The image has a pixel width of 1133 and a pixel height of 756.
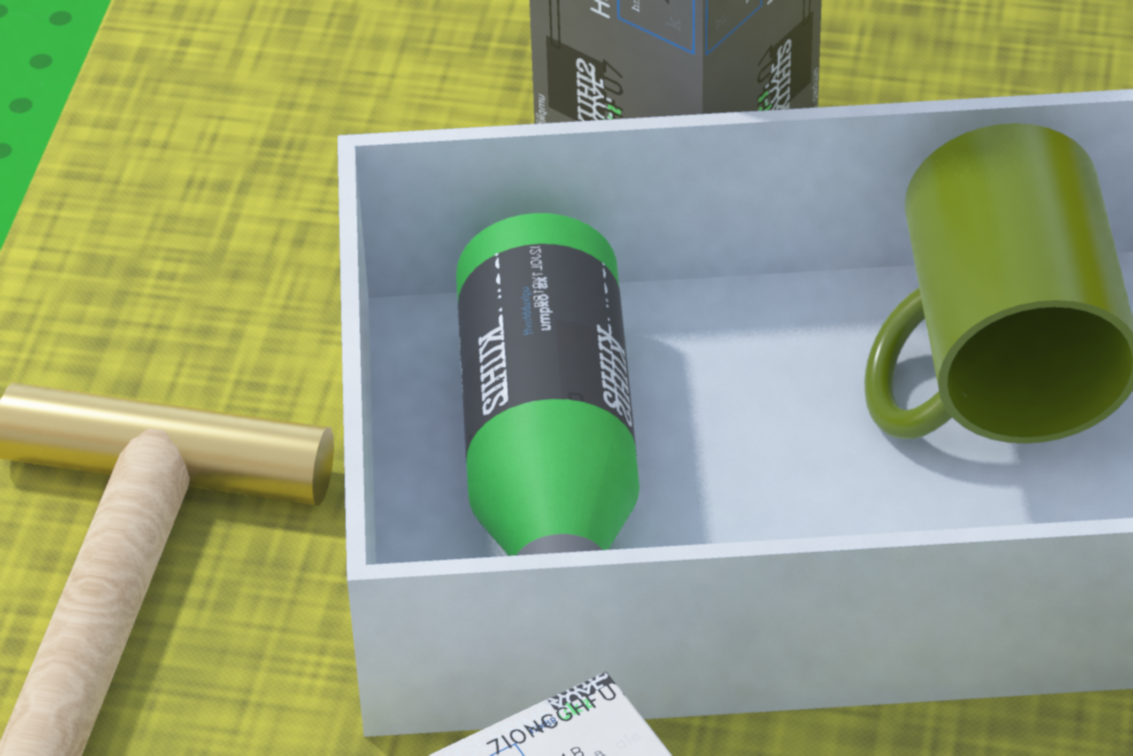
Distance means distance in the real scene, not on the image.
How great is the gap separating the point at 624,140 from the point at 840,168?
7.7 centimetres

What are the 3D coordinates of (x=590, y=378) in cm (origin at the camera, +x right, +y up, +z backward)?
(0.8, 0.0, -112.2)

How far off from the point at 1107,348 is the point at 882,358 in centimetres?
8.0

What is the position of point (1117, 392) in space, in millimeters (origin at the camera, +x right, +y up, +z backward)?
(180, -5, -1131)

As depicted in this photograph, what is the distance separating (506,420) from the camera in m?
1.11

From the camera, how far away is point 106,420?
1154mm

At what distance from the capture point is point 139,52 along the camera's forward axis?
4.349 feet

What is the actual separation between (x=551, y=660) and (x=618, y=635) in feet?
0.08

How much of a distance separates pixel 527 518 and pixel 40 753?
6.62 inches

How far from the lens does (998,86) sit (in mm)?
1300

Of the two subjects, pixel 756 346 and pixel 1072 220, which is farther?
pixel 756 346

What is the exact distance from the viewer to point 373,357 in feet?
3.95

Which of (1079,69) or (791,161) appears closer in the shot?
(791,161)

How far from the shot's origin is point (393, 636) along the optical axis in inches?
41.61

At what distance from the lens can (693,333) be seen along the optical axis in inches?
47.56

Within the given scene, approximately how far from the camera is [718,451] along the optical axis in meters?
1.17

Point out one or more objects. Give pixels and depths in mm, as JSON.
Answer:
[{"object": "bottle", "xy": [545, 386], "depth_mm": 1114}]
